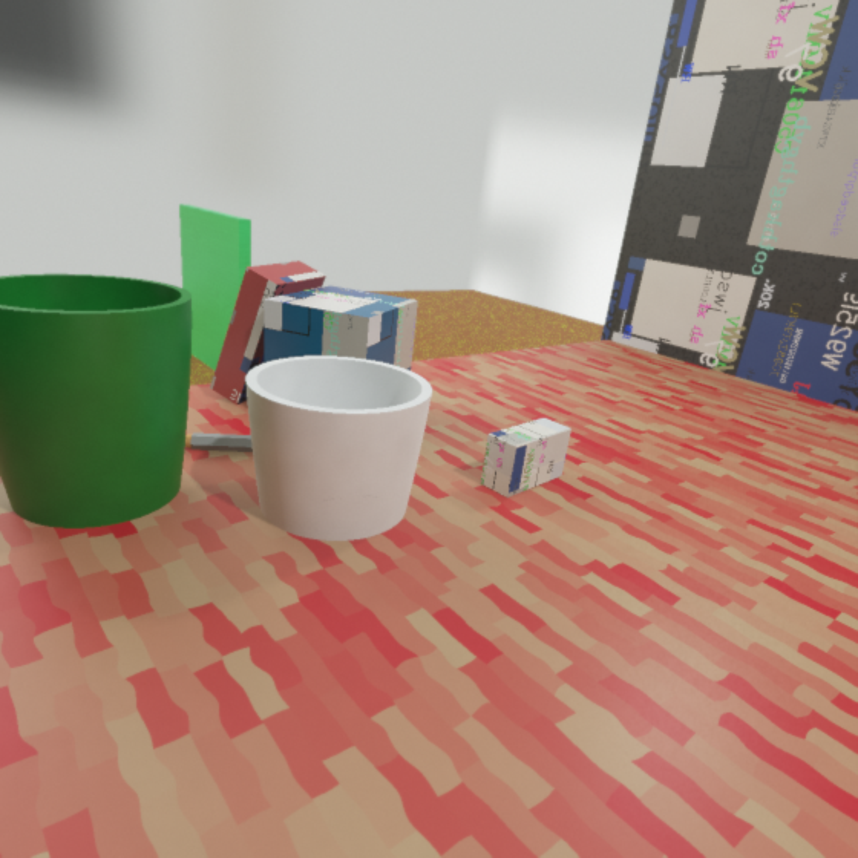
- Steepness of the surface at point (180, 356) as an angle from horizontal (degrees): 86 deg
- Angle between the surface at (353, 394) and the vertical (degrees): 5 deg
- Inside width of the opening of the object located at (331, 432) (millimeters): 84 mm
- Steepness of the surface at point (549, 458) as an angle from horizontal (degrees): 90 deg
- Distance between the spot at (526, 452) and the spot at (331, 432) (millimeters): 135 mm
